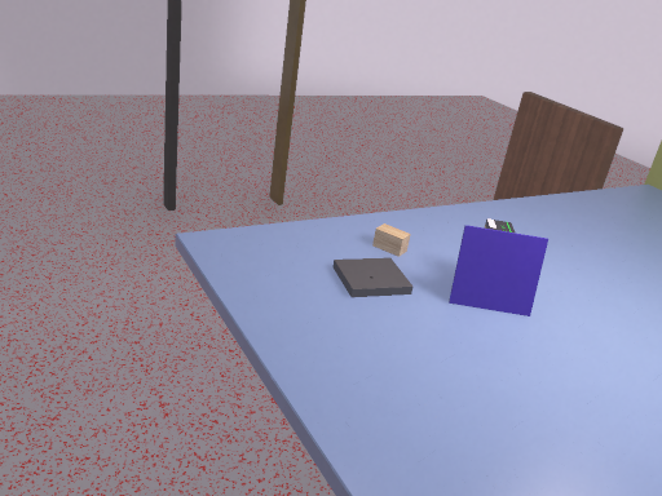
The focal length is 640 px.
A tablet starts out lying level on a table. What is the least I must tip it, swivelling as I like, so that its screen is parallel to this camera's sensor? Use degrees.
~63 degrees
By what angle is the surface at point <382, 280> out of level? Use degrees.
~1 degree
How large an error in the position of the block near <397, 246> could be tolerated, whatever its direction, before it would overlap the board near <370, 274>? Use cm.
~4.5 cm
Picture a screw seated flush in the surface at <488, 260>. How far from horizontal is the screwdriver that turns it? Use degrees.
~14 degrees
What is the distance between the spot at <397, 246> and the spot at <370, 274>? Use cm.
~13.3 cm
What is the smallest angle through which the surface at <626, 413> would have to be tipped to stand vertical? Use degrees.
~90 degrees
